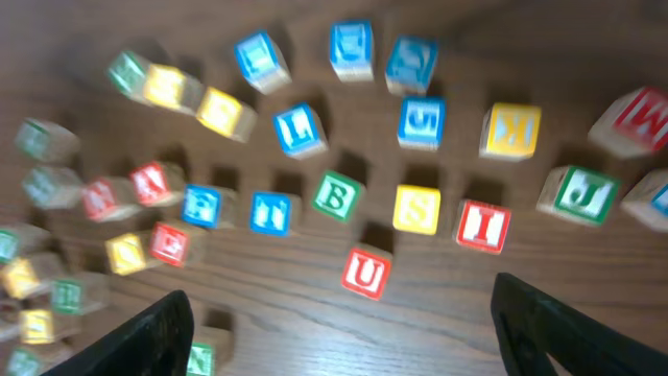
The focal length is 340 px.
If you're looking at the blue block seen at (272, 204) in the image and want to look at the yellow block seen at (514, 118) next, which way do you shift your gaze, right or left?
(A) right
(B) left
A
A puck slides from the yellow block seen at (514, 118) horizontally toward the left border of the image. Will it go over the image's central vertical line?
(A) no
(B) yes
B
